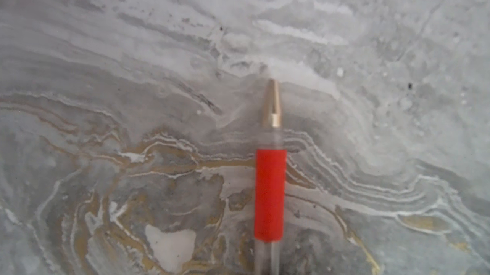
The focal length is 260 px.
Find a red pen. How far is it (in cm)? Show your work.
Position in the image: (271, 153)
Endpoints: (254, 228), (283, 229)
Size in pixels = sqrt((283 - 254)^2 + (229 - 228)^2) = 29 px
Physical size: about 1.0 cm
Distance from the camera = focal length * physical size / size in pixels = 260 * 1.0 / 29 = 9.0 cm
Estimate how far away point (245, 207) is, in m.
0.10
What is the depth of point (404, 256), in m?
0.09
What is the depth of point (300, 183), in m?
0.09
